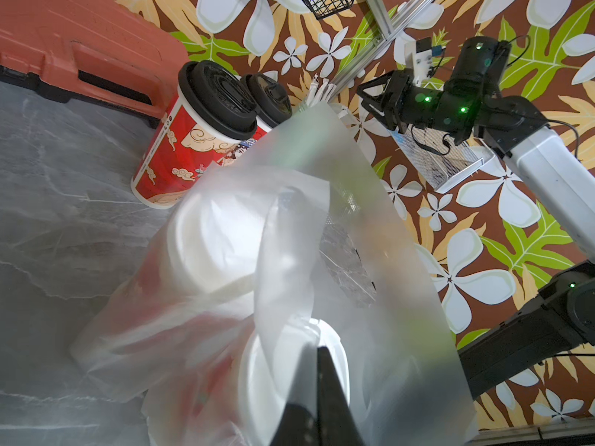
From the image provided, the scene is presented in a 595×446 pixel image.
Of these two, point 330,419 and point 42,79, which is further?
point 42,79

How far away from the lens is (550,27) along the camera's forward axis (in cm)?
51.8

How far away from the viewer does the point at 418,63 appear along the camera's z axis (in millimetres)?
428

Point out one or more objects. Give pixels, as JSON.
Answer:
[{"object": "white-lid cups", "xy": [205, 246]}]

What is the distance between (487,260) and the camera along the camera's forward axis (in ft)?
1.994

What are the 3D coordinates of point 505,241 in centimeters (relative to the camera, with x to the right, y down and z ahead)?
(51.4, 4.3, 58.2)

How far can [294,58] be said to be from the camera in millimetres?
674

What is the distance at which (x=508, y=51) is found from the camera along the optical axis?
334 millimetres

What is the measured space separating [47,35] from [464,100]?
1.738 ft

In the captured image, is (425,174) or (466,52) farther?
(425,174)

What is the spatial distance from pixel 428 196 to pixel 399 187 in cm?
8.7

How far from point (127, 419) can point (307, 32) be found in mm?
744

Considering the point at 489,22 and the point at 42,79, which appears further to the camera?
the point at 489,22

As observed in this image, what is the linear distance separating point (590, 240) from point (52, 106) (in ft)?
2.195

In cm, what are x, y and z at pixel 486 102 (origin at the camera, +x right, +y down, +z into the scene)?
(27.1, -16.1, 33.9)

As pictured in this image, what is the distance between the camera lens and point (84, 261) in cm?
26.8

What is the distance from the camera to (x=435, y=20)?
655 millimetres

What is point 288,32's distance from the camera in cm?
60.1
